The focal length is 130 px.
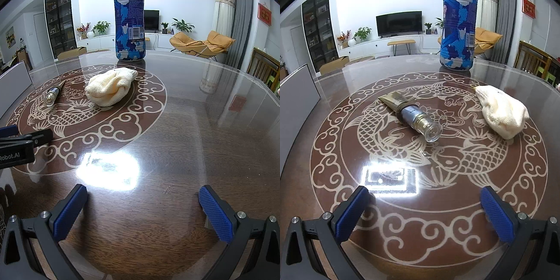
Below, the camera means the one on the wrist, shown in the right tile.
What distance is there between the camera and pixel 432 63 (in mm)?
321

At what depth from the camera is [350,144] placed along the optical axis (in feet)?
0.50

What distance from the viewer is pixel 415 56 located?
1.230ft

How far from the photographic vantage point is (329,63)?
1.90 meters

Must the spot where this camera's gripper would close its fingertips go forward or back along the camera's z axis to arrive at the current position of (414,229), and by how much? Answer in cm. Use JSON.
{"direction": "back", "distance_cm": 3.6}

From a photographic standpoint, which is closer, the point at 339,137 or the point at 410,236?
the point at 410,236

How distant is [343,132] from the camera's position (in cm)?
16.7

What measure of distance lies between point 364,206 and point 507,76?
44.8cm

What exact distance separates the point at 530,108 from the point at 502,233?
26.0 centimetres

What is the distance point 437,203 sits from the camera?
10.5 cm

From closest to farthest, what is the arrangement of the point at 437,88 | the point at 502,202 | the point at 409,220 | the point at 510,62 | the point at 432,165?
1. the point at 502,202
2. the point at 409,220
3. the point at 432,165
4. the point at 437,88
5. the point at 510,62

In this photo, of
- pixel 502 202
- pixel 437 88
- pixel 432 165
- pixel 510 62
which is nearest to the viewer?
pixel 502 202

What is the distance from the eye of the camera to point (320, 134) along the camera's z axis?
16.9cm

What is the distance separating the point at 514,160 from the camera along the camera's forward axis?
125 millimetres

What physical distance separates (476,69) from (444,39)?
12.7cm

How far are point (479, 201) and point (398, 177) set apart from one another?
0.266ft

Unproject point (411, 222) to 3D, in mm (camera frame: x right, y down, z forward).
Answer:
(-7, 69, 95)

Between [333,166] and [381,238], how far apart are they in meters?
0.10

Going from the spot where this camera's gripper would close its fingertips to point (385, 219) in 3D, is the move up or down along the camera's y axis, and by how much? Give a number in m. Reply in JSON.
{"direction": "down", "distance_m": 0.025}

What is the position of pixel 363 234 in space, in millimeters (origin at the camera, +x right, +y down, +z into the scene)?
(-51, 82, 87)

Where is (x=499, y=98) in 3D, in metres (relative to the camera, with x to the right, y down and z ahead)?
(0.098, -0.053, 0.138)

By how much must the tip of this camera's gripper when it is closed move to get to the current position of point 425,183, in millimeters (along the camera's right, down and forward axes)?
(2, -3, -10)

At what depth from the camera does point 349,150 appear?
0.15 m

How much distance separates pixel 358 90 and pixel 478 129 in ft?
0.79

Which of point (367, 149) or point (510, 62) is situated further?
point (510, 62)

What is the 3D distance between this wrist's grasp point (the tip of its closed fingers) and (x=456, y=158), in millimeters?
43

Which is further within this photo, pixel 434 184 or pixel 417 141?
pixel 417 141
